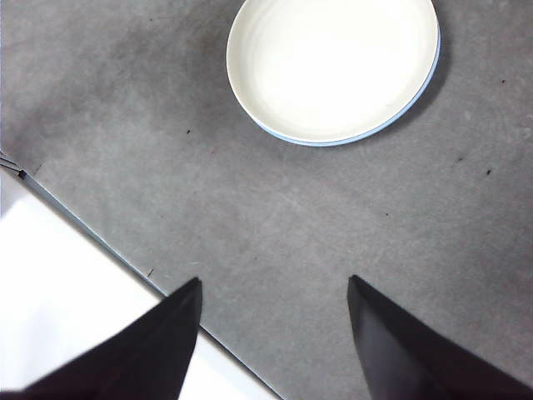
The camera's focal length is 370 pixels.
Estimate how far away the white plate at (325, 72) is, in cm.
35.5
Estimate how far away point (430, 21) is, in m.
0.34
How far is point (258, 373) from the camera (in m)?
0.33
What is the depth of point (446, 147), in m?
0.34
